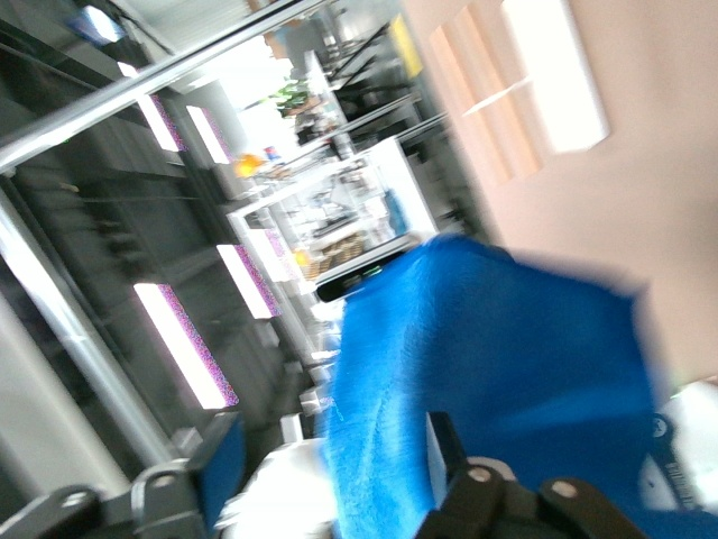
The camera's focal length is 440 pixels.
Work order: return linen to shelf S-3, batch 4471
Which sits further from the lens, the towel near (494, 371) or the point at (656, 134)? the point at (656, 134)
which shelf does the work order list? Shelf S-3
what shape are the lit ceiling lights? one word Rectangular
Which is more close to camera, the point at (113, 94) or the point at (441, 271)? the point at (441, 271)
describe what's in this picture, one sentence A tilted, partly blurred indoor view with a large piece of blue fabric near dark gripper fingers, a pale wall on the right, and bright ceiling lights and cluttered shelving behind.
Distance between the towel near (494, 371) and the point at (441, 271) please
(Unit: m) roughly 0.053 m
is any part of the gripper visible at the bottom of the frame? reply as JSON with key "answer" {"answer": "yes"}
